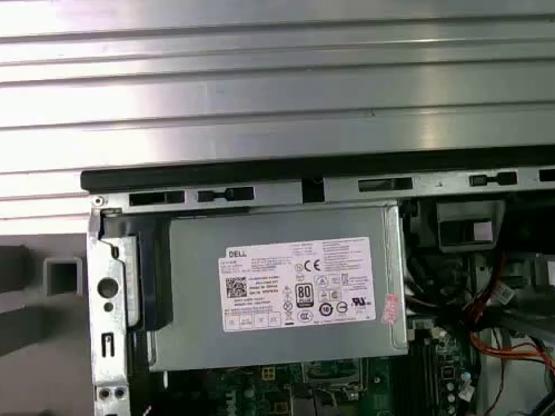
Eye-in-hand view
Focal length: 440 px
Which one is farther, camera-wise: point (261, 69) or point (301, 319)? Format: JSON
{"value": "point (261, 69)"}
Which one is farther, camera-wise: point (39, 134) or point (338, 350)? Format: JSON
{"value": "point (39, 134)"}
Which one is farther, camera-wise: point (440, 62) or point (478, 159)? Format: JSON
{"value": "point (440, 62)"}
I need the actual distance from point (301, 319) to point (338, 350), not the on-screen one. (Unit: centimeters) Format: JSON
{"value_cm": 2.4}
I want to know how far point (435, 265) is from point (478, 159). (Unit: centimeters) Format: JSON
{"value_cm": 17.4}
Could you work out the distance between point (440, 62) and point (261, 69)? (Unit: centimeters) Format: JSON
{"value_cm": 16.0}
